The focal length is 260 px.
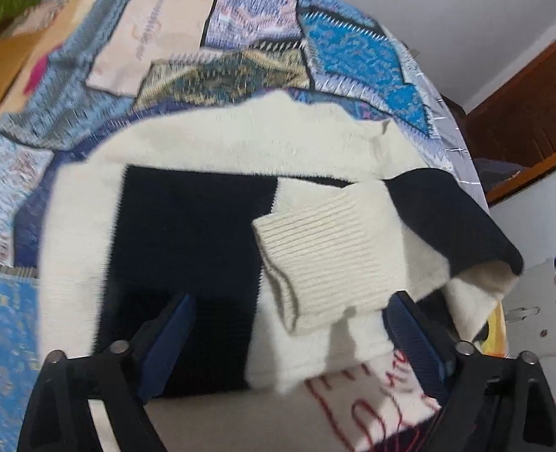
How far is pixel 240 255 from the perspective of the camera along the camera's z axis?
6.14 inches

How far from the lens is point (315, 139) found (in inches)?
8.16

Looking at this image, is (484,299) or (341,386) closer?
(341,386)

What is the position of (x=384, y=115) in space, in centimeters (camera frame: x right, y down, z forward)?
(14.0, -14.6, 30.0)

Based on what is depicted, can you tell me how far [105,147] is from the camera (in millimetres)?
155

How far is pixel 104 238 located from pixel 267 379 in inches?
5.05

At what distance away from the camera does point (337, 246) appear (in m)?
0.165

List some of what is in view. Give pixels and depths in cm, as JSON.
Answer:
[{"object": "navy sleeve", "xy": [455, 217], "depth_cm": 16.5}]

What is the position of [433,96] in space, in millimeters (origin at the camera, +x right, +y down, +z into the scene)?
(383, -321, 499)

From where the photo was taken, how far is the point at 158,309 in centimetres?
13.4

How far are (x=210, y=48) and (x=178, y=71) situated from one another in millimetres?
70

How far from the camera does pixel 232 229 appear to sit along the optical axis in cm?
16.0

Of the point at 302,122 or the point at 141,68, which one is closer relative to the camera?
the point at 302,122

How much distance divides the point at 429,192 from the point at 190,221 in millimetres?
183

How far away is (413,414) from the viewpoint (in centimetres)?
11.6

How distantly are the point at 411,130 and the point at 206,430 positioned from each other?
461mm

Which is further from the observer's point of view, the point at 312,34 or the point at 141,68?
the point at 312,34

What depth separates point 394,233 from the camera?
183mm
